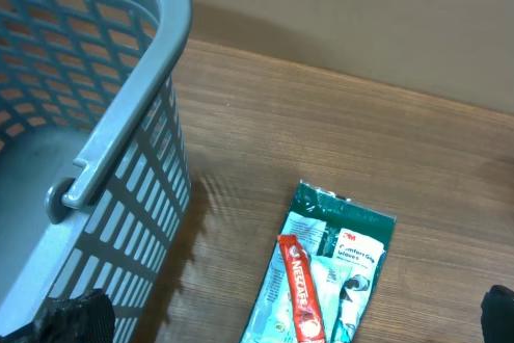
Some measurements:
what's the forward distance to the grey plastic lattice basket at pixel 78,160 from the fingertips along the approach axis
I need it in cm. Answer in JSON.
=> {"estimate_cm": 8.0}
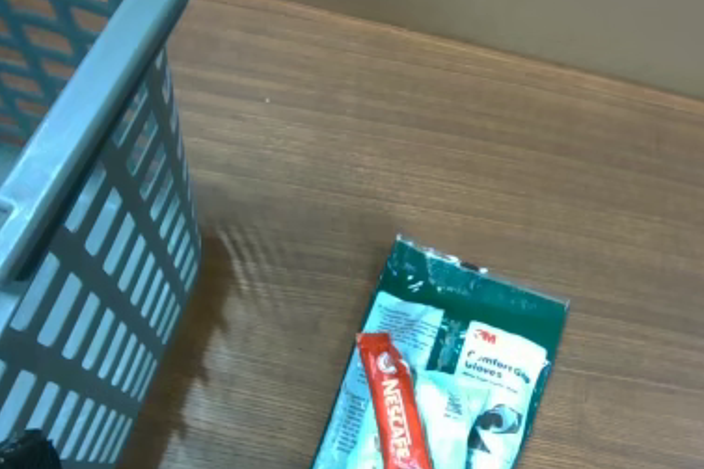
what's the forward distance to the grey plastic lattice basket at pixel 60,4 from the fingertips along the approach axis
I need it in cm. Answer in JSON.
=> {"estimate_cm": 25.7}
